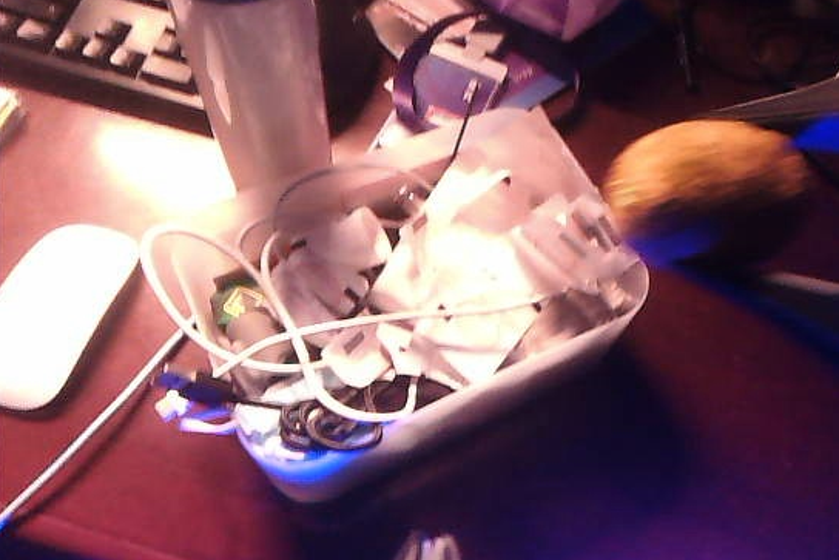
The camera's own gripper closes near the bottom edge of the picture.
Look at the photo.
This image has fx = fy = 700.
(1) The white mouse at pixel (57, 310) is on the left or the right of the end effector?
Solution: left
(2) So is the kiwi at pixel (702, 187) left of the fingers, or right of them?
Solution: right
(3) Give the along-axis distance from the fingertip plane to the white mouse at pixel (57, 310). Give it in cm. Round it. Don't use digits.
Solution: twenty-seven centimetres
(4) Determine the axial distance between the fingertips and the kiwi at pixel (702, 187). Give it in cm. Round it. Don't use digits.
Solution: fifteen centimetres
